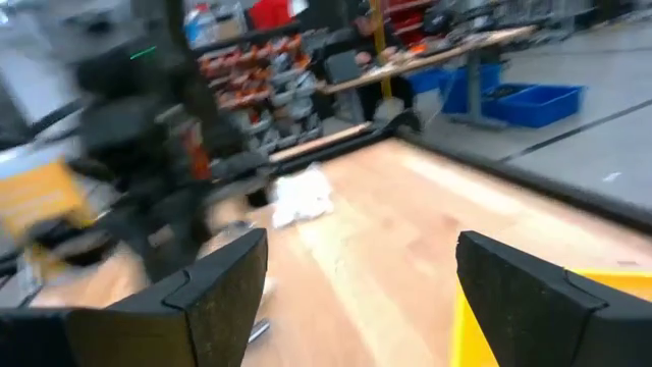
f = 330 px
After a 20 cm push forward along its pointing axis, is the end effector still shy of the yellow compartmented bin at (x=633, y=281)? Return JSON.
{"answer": false}
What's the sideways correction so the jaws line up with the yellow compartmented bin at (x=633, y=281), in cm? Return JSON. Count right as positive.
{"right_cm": 21}
